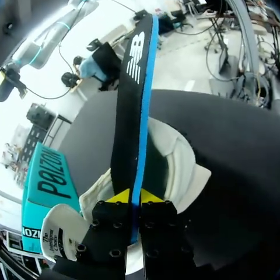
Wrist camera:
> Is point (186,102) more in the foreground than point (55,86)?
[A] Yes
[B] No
A
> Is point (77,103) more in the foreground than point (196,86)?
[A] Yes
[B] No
B
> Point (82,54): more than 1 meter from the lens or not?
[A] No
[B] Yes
B
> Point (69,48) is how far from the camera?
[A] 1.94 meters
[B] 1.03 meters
A
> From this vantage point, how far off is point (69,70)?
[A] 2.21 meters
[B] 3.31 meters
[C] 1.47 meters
A
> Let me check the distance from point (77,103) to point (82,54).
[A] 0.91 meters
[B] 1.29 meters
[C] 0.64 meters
B
